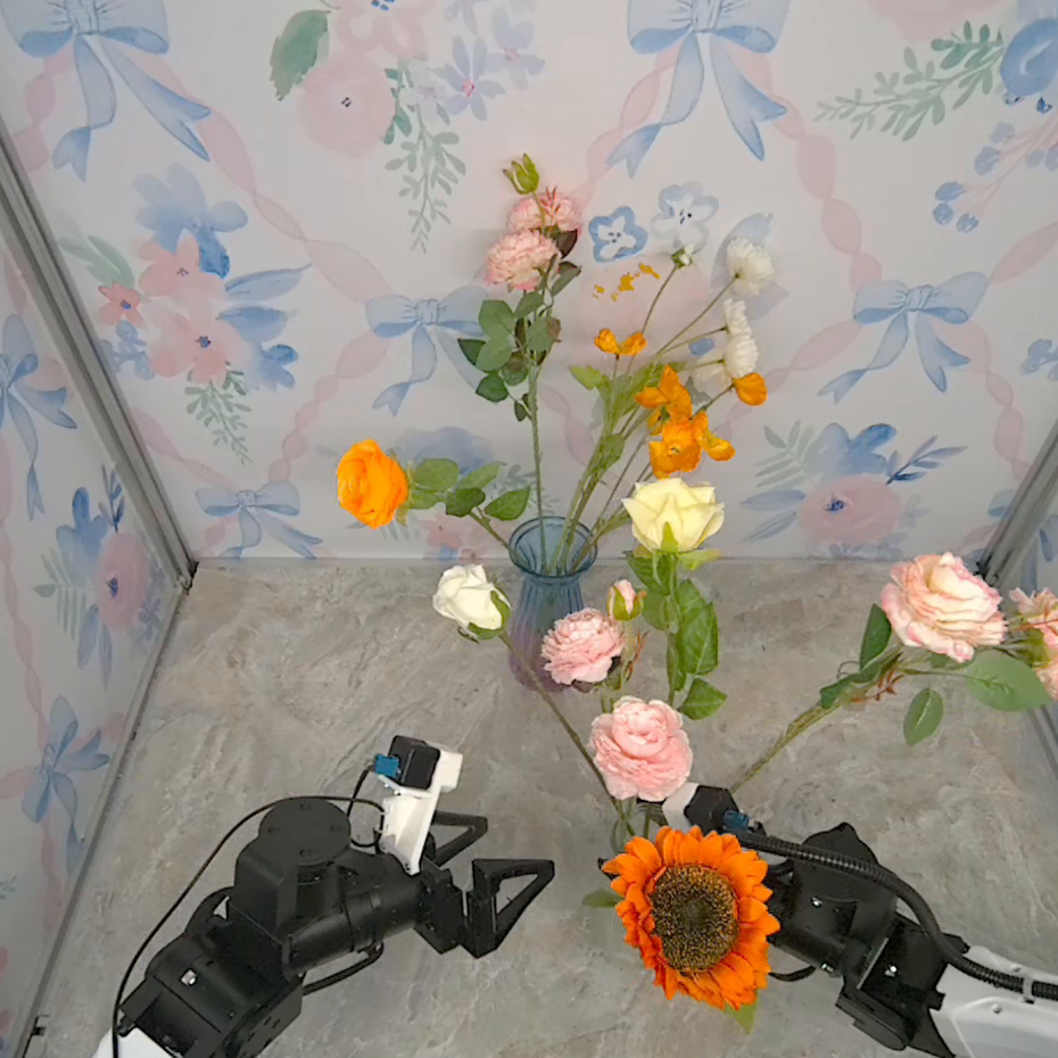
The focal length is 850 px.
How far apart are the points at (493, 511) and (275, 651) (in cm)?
44.9
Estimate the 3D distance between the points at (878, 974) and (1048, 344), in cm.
79.6
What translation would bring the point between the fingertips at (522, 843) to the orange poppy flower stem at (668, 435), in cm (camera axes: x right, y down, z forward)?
14.0, -36.7, 14.6
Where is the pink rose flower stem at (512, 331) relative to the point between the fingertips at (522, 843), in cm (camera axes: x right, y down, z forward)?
-1.5, -48.6, 19.3
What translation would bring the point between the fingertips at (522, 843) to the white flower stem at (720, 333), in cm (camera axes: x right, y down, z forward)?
20.2, -48.6, 20.0
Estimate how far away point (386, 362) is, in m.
1.025
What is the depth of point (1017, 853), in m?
0.955
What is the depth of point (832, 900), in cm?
58.8
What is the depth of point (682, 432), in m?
0.832
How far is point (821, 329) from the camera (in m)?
0.998
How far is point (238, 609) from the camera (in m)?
1.188
